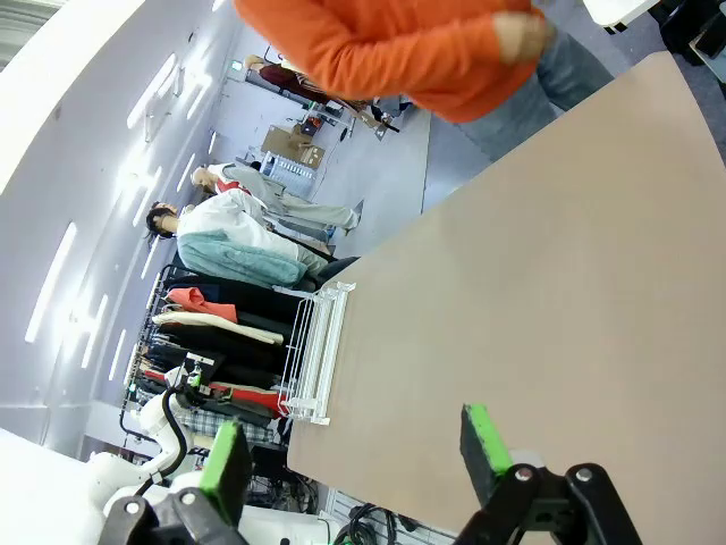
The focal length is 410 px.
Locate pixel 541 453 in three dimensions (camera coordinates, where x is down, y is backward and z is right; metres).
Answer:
(0.197, -0.410, 0.203)

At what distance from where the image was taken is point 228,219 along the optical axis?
1619 millimetres

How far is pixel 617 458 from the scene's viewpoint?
0.325m

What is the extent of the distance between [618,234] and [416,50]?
385 mm

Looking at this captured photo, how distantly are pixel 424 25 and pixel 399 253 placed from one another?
1.597ft

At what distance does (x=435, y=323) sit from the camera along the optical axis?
27.48 inches

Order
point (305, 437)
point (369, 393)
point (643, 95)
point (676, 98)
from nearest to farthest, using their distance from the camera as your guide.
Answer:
1. point (676, 98)
2. point (643, 95)
3. point (369, 393)
4. point (305, 437)

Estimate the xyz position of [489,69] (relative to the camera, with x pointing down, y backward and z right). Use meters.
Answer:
(-0.362, -0.620, 0.216)

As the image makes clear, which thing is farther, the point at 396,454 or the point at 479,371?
the point at 396,454

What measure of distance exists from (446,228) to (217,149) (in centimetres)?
470.3

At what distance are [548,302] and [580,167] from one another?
7.58 inches

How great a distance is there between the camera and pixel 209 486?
3.87 inches

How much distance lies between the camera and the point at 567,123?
1.756ft

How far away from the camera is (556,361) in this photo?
44.3 cm

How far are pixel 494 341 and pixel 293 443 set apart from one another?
31.14 inches

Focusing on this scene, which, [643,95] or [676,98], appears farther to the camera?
[643,95]

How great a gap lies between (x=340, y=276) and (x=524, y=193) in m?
0.724

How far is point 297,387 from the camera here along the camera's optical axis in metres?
1.238

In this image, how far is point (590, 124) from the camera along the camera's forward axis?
0.490 m

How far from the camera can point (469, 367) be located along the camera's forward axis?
1.908 ft

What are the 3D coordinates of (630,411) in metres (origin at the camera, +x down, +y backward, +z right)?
(0.129, -0.332, 0.263)

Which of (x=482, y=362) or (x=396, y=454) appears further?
(x=396, y=454)

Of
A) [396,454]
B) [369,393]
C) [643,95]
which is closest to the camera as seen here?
[643,95]
